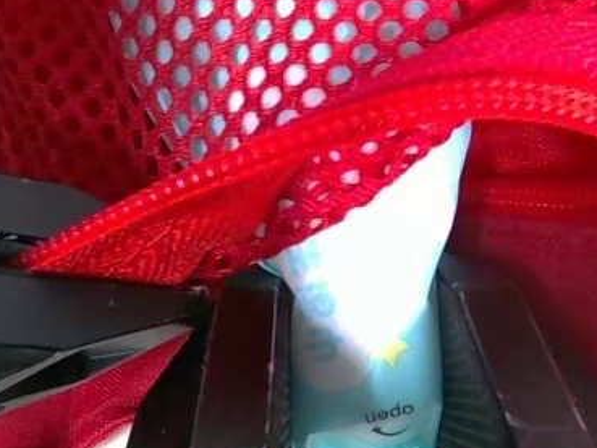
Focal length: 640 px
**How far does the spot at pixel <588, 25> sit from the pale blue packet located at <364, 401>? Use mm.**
Roughly 49 mm in a straight line.

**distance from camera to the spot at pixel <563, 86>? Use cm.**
About 6.2 cm from the camera.

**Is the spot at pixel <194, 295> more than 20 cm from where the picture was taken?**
Nope

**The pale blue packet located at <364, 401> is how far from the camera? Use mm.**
Somewhere near 75 mm.

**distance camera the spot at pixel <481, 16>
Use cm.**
Maybe 7.3 cm.

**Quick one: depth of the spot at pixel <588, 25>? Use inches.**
About 2.6 in.

